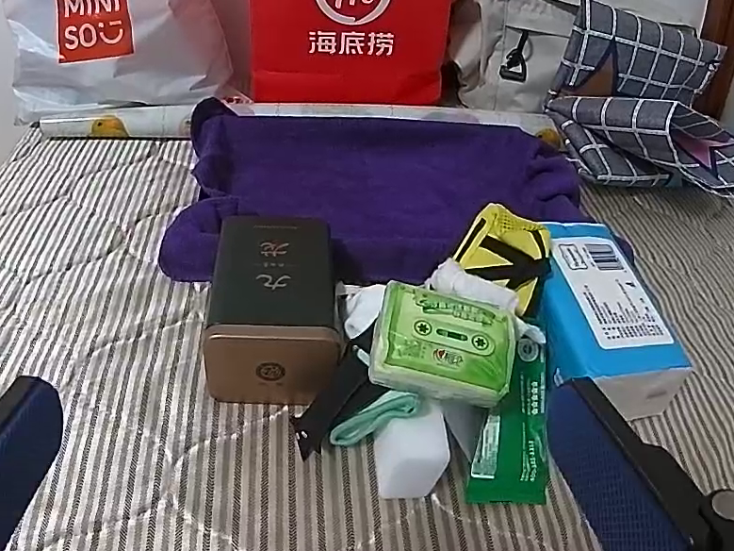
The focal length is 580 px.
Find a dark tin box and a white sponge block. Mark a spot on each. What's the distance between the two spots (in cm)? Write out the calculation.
Dark tin box: pixel (269, 309), depth ≈ 34.1 cm
White sponge block: pixel (415, 453), depth ≈ 28.5 cm
Difference across the image ≈ 10.5 cm
Depth difference = 34.1 - 28.5 = 5.6 cm
Straight-line distance = √(difference across the image² + depth difference²) = √(10.5² + 5.6²) = 11.9 cm
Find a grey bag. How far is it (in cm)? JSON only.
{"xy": [504, 41], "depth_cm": 65.1}
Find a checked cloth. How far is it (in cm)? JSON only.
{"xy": [644, 108], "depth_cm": 49.5}
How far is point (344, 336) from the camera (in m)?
0.346
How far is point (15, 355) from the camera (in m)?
0.378
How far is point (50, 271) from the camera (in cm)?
45.6
